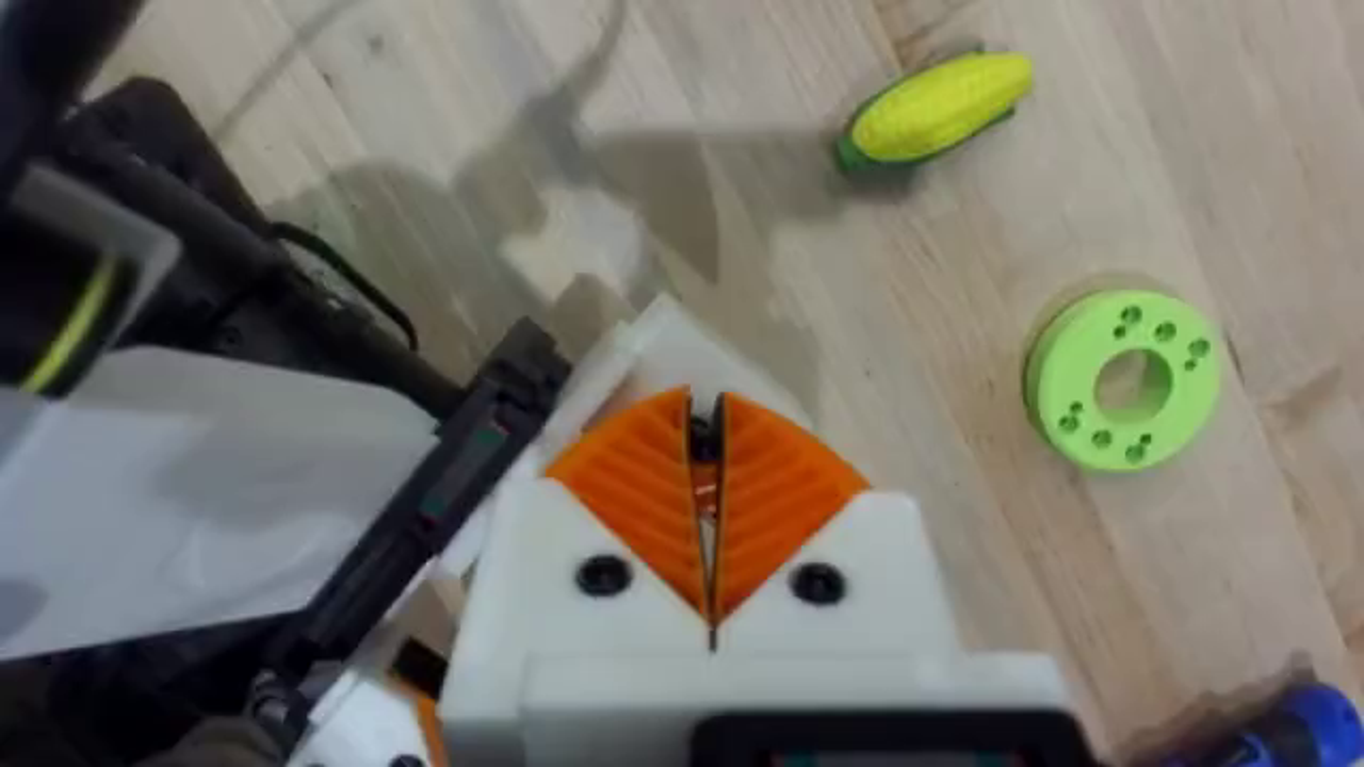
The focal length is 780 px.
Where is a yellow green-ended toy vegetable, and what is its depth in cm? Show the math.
Location: (945, 103)
Opposite edges: (839, 156), (1027, 62)
Size in the image = √((1027 − 839)² + (156 − 62)²) = 210 px
Physical size ≈ 8.8 cm
Depth = focal length × physical size / size in the image = 780 × 8.8 / 210 = 32.7 cm
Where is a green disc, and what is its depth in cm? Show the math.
Location: (1134, 329)
Opposite edges: (1026, 380), (1218, 380)
Size in the image = 1218 − 1026 = 192 px
Physical size ≈ 8.9 cm
Depth = focal length × physical size / size in the image = 780 × 8.9 / 192 = 36.2 cm
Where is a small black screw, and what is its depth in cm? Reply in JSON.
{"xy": [817, 578], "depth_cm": 12.5}
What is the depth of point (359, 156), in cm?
35.3
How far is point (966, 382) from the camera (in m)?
0.388
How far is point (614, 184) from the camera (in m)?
0.360
